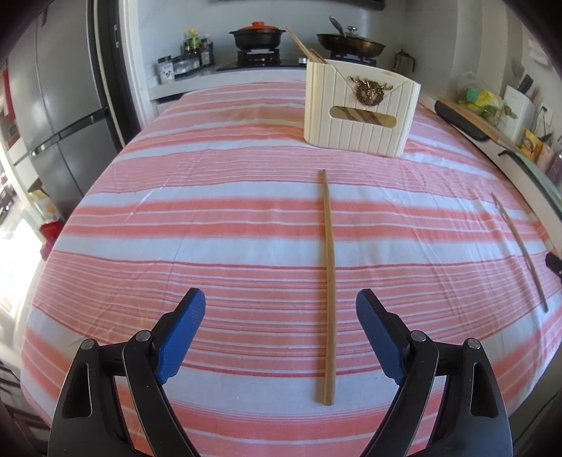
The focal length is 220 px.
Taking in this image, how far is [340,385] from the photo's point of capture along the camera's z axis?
4.15 inches

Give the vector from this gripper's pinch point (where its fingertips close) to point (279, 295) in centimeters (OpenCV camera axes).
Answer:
(0.1, 1.0, 1.9)

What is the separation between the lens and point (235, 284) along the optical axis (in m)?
0.154

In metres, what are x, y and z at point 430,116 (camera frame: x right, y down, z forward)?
(0.481, -0.368, 0.489)

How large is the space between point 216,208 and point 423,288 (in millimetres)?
204

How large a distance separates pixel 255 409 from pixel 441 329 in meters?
0.146

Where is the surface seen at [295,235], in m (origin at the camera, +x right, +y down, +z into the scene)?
(0.015, 0.002, 0.185)

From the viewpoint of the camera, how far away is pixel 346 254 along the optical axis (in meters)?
0.171

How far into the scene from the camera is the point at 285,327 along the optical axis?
0.438ft

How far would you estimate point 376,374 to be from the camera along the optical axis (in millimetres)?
107

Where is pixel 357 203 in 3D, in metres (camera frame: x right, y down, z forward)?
(0.081, -0.030, 0.212)

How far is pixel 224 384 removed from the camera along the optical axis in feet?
0.348

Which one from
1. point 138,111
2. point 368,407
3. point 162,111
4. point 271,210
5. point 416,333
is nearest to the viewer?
point 416,333

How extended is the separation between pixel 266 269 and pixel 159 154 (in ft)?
0.879

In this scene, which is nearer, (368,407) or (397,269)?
(368,407)

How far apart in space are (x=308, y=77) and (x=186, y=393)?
345 mm

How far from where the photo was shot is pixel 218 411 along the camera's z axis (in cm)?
9.3

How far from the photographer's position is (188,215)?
201mm

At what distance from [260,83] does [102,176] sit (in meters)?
0.562

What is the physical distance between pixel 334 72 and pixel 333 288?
9.56 inches

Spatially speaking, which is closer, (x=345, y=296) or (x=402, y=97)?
(x=345, y=296)

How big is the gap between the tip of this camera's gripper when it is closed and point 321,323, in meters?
0.039

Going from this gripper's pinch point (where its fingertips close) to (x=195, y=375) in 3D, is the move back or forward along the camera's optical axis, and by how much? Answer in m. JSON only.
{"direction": "back", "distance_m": 0.022}

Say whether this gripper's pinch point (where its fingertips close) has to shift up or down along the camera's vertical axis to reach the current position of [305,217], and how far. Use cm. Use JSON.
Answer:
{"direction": "up", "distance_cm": 4.9}

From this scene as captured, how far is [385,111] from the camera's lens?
22.9 centimetres

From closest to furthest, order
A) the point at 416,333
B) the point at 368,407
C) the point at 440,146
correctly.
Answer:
the point at 416,333 < the point at 368,407 < the point at 440,146
